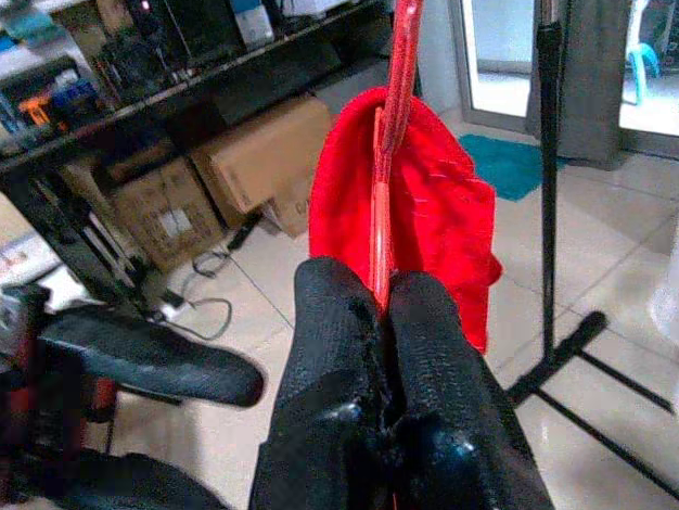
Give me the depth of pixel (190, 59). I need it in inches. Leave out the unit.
49.5
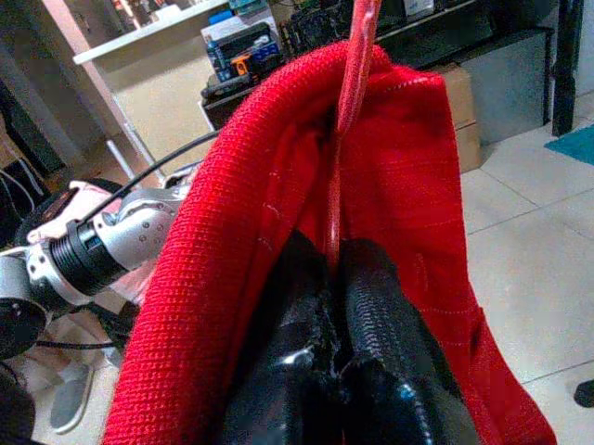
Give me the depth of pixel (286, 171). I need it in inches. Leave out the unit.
3.3
